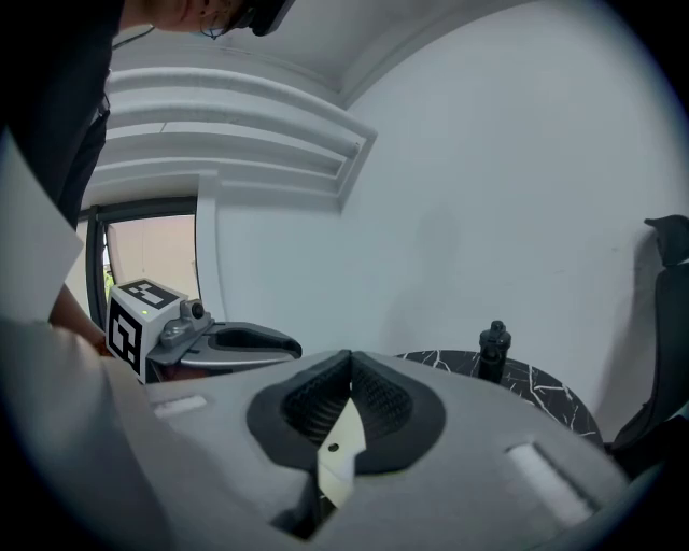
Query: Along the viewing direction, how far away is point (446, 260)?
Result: Looking through the camera, point (446, 260) is about 76.8 cm away.
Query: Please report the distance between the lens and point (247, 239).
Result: Point (247, 239) has a depth from the camera of 92.6 cm.
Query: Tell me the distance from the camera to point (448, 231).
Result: By my estimate, point (448, 231) is 73.9 cm from the camera.
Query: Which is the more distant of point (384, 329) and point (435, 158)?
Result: Of point (384, 329) and point (435, 158), the one farther from the camera is point (384, 329).
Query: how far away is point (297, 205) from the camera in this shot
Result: From the viewpoint of this photo, point (297, 205) is 113.6 cm away.
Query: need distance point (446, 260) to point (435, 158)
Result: Going straight from point (446, 260) to point (435, 158) covers 55.9 cm.
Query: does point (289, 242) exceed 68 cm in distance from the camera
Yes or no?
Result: Yes
